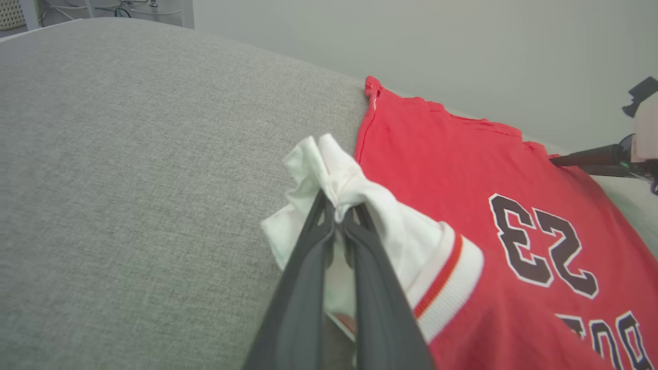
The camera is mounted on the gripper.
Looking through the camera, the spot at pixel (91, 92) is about 193 mm away.
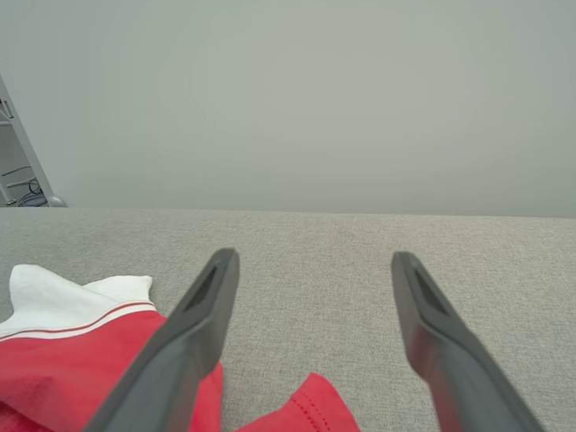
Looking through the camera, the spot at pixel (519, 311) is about 309 mm away.
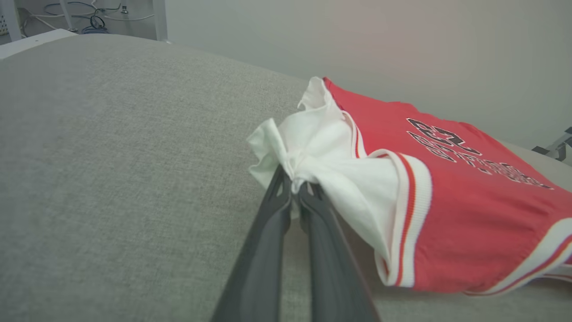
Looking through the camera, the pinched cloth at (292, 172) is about 90 mm away.
